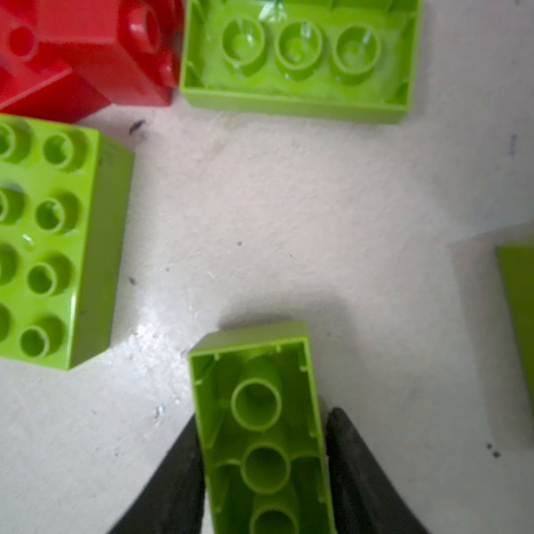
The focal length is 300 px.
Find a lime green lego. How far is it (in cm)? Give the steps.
Position in the image: (53, 197)
Edges: (30, 362), (62, 124)
Apparent span = √((62 − 30)² + (362 − 124)²) = 240 px
Actual span ≈ 6.0 cm
Distance = focal length × actual span ÷ apparent span = 300 × 6.0 ÷ 240 = 7.5 cm
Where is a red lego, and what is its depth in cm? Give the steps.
Position in the image: (115, 39)
Edges: (54, 52), (175, 52)
Apparent span = 175 − 54 = 121 px
Actual span ≈ 3.0 cm
Distance = focal length × actual span ÷ apparent span = 300 × 3.0 ÷ 121 = 7.4 cm
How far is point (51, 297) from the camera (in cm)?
8.2
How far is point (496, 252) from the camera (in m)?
0.093
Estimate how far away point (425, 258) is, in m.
0.095
